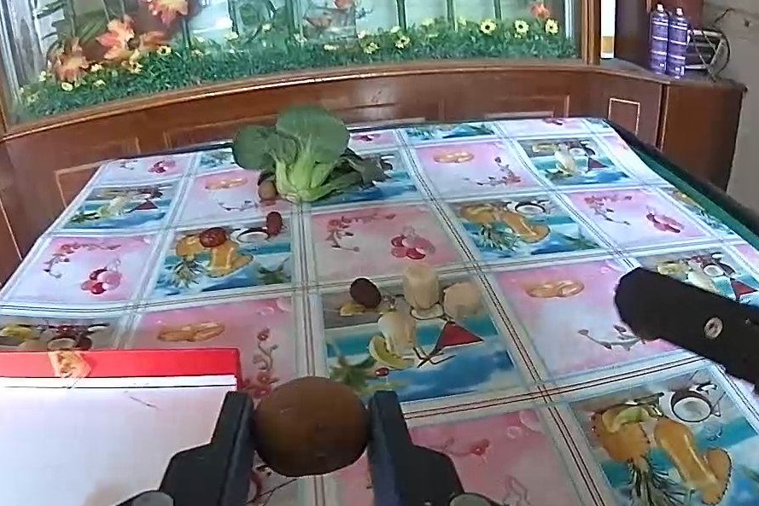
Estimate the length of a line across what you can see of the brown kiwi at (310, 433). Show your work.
Real size: about 2.2 cm
Endpoints: (305, 377), (315, 475)
Size in pixels = sqrt((315 - 305)^2 + (475 - 377)^2) = 99 px
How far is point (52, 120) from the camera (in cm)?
132.0
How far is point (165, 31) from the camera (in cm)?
129.7
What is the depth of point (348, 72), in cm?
133.0
